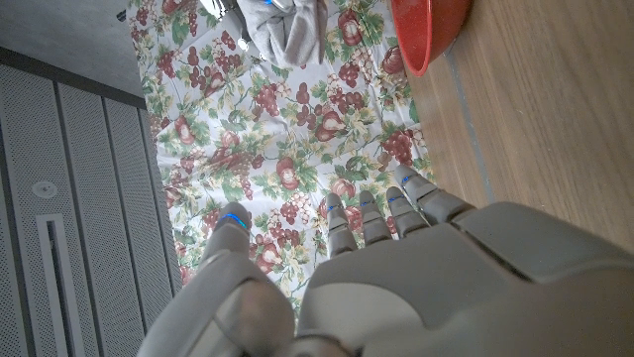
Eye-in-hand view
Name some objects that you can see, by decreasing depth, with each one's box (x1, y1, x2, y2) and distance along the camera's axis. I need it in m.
floral tablecloth: [128, 0, 433, 310], 0.720 m
red bowl: [391, 0, 472, 76], 0.311 m
gray cloth: [238, 0, 328, 67], 0.247 m

